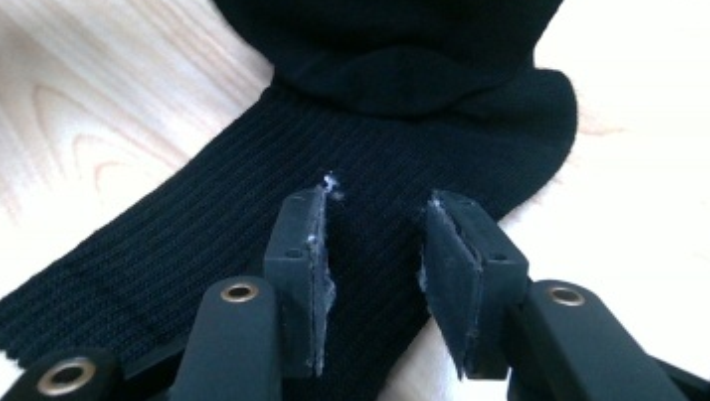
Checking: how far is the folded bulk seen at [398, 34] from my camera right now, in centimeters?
12.6
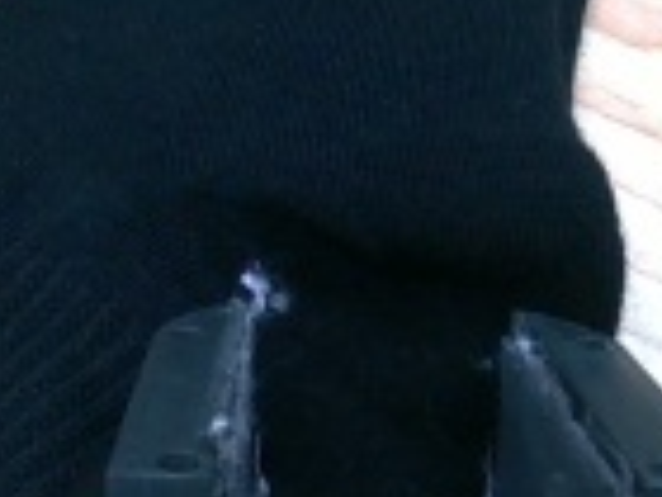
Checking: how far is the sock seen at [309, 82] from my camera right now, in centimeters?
12.7
